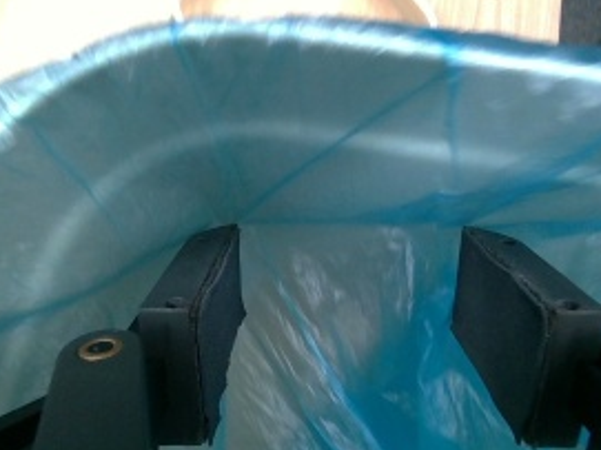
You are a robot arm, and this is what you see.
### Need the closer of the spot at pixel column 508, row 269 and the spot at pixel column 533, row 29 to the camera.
the spot at pixel column 508, row 269

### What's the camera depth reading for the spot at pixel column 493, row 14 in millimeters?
roughly 414 millimetres

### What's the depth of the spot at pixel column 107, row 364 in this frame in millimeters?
roughly 66 millimetres

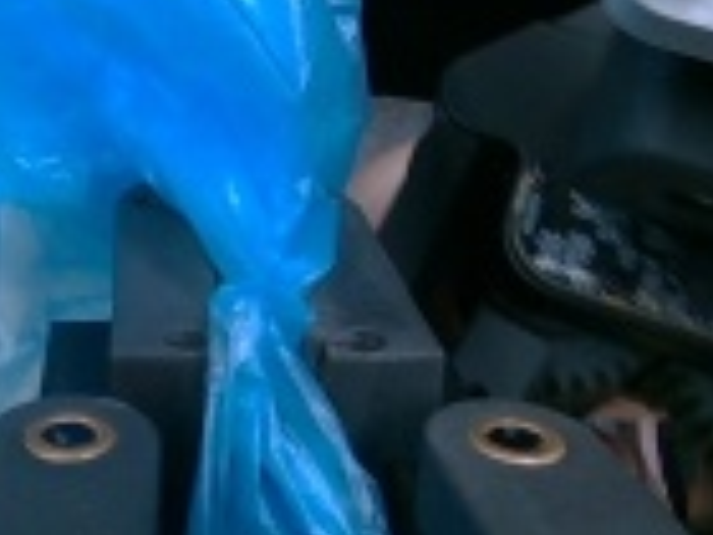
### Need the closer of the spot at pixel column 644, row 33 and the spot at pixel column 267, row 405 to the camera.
the spot at pixel column 267, row 405

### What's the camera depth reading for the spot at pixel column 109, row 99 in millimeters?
roughly 100 millimetres

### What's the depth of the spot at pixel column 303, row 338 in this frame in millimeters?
roughly 90 millimetres

